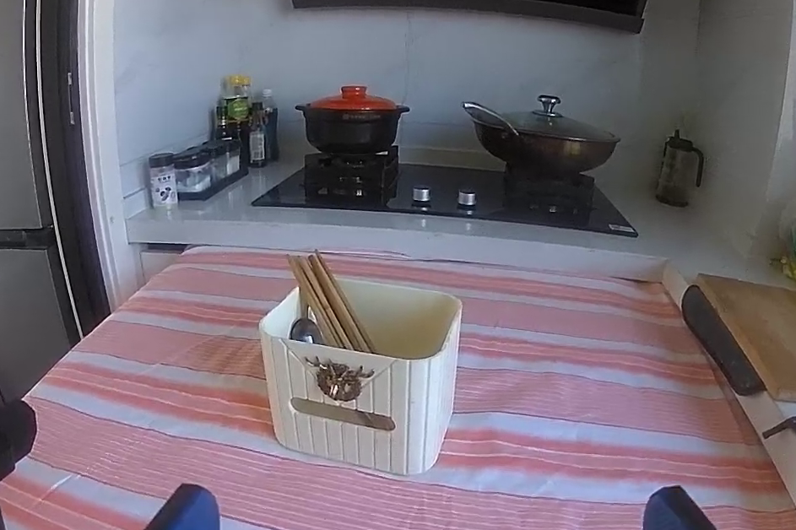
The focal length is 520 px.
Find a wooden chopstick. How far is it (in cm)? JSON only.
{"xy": [327, 281], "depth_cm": 51.1}
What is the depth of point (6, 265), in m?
0.903
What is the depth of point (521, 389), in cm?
57.4
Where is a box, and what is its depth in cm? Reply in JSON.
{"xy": [337, 403], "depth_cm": 43.2}
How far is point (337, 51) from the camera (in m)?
1.230
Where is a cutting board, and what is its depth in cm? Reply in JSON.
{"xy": [782, 331], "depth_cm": 58.0}
